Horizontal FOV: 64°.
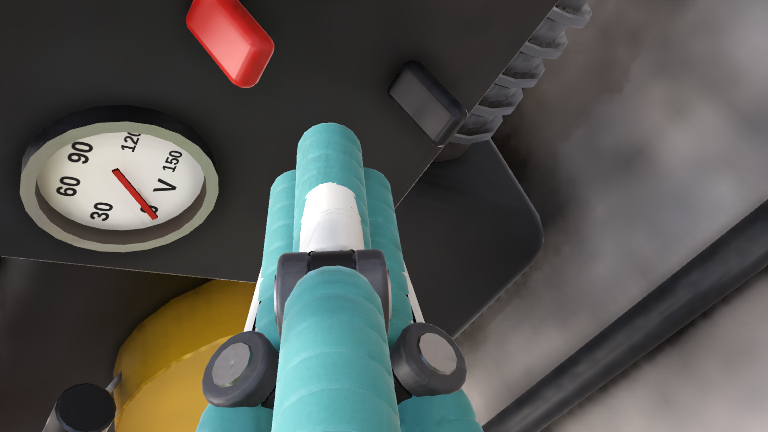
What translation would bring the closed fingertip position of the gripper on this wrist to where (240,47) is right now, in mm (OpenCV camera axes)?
(-25, -41, 25)

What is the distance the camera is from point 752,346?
363 mm

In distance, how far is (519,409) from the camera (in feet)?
1.493

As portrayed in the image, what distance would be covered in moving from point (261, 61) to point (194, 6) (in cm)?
2.6

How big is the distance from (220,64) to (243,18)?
14mm

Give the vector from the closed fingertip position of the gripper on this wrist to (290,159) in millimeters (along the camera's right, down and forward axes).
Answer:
(-23, -18, 92)

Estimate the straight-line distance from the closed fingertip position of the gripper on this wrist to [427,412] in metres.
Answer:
0.051

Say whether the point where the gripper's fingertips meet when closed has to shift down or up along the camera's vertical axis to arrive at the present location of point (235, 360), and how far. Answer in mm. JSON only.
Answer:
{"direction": "down", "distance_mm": 27}

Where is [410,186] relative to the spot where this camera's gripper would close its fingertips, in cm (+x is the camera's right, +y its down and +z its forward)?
(2.2, -1.0, 12.4)

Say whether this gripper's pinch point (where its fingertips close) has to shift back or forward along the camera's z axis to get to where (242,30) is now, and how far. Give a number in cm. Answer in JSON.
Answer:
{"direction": "forward", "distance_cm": 2.4}

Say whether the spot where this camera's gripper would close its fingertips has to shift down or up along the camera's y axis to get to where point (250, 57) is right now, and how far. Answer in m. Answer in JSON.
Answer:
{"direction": "up", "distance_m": 0.038}

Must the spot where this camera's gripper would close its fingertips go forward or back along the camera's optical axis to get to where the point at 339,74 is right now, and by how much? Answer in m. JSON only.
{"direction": "forward", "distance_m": 0.071}

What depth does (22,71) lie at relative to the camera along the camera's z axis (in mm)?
169

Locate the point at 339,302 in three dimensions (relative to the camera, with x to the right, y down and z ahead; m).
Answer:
(-0.006, 0.011, 0.076)

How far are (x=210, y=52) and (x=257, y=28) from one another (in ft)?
0.054

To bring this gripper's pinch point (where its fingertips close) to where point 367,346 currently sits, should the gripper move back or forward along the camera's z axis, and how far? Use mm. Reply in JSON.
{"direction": "back", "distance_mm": 62}

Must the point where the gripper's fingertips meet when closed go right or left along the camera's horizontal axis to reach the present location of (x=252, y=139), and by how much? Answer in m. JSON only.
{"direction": "left", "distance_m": 0.034}

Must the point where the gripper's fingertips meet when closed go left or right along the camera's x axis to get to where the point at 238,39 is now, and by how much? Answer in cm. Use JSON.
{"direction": "left", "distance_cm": 2.6}

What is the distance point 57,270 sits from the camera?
0.300m

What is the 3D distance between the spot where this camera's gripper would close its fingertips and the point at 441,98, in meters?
0.080
